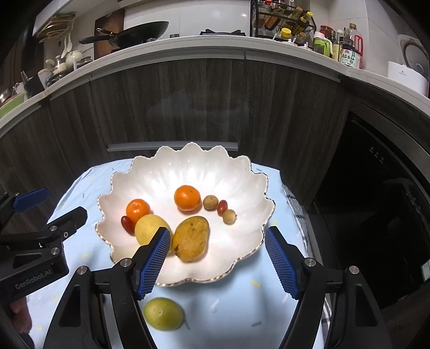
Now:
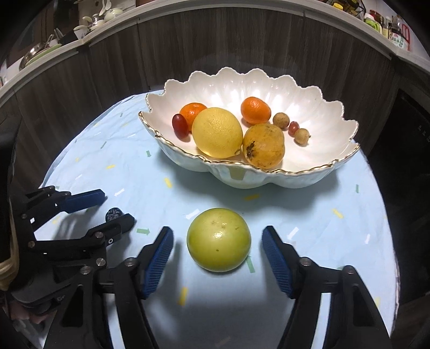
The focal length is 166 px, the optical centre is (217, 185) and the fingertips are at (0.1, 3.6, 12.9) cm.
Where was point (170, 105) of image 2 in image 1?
[118, 199]
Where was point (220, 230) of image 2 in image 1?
[158, 313]
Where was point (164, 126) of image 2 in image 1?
[115, 226]
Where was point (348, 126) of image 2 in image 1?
[268, 205]
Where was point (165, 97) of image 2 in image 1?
[113, 193]
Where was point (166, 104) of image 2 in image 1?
[115, 198]
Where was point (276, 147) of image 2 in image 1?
[194, 247]
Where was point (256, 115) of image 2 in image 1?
[187, 205]
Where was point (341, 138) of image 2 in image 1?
[261, 217]
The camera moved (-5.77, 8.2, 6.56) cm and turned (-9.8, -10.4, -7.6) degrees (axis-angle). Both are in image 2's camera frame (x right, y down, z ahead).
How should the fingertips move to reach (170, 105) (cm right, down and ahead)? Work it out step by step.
Match in image 1: (118, 199)
Lens distortion: too large to triangulate
Depth ≈ 22.5 cm
Right of the camera ≈ -7.2 cm
Down from the camera ≈ -12.2 cm
From the fingertips = (right, down, depth) − fingertips = (-7.2, -12.2, 22.5) − (0.1, 3.6, 12.9) = (-7.3, -15.8, 9.6) cm
Between the fingers? no
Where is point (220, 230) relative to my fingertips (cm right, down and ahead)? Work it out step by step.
Match in image 1: (158, 313)
Lens distortion: too large to triangulate
Depth ≈ 10.2 cm
Right of the camera = (x − centre x) × depth / focal length = (220 − 217) × 10.2 / 166 = 0.2 cm
Down from the camera = (y − centre y) × depth / focal length = (230 − 185) × 10.2 / 166 = 2.8 cm
From the fingertips = (right, down, depth) − fingertips = (0.2, 2.8, 10.2) − (0.1, 3.6, 12.9) = (0.1, -0.8, -2.7) cm
Between the fingers? maybe
